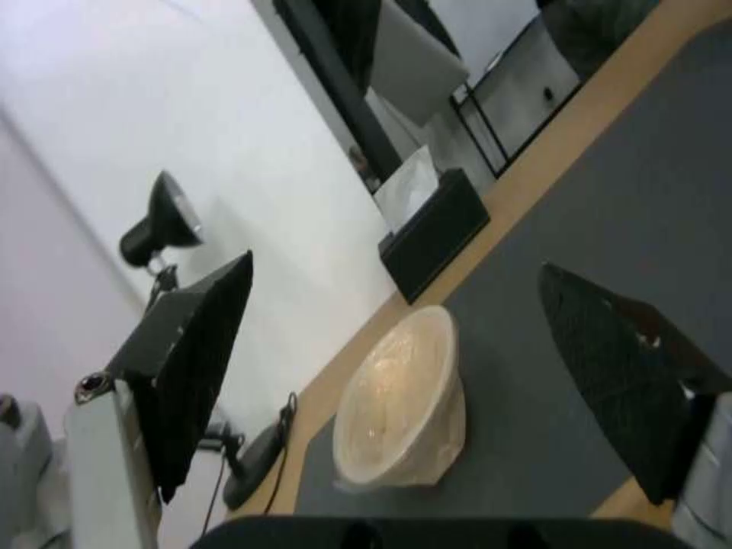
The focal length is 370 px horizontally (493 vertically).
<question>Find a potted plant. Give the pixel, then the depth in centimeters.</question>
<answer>I'd need a view that shows the potted plant, and this one doesn't.</answer>
<question>Find a bowl and give the pixel.</question>
<answer>x=399, y=401</answer>
